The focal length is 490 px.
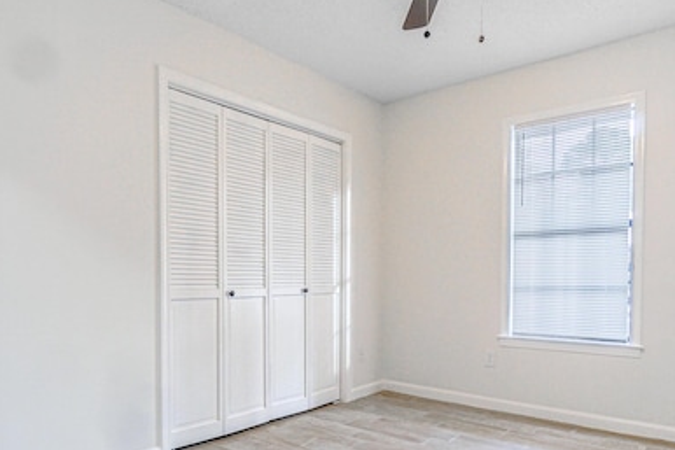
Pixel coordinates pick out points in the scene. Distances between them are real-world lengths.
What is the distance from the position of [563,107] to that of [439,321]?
195 cm

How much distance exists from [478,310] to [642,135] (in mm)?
1704

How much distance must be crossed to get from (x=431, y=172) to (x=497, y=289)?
1.21 meters

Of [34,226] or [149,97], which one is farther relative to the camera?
[149,97]

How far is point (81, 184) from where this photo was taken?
256 centimetres

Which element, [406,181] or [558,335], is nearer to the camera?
[558,335]

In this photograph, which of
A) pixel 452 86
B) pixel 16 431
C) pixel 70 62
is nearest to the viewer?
pixel 16 431

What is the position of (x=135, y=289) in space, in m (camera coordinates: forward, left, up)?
(2.73, 1.16, -0.38)

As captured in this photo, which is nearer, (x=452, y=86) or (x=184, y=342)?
(x=184, y=342)

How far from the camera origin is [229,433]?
10.6 feet

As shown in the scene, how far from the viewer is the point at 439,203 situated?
4.38 m

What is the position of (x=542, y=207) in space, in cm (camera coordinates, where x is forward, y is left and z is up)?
(388, -160, 12)

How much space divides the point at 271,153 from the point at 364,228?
126cm

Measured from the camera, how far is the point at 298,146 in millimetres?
3958

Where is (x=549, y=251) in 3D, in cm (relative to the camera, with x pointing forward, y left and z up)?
(382, -165, -22)

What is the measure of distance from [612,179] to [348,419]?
2619 mm

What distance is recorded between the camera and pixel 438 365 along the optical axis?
13.9 ft

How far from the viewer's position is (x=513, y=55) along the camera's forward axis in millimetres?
3821

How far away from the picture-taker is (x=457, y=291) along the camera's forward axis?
419cm

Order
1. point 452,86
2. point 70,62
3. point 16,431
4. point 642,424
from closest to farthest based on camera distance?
point 16,431 → point 70,62 → point 642,424 → point 452,86

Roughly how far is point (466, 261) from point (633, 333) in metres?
1.33

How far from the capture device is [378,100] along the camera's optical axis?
4795 mm

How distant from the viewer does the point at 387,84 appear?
173 inches
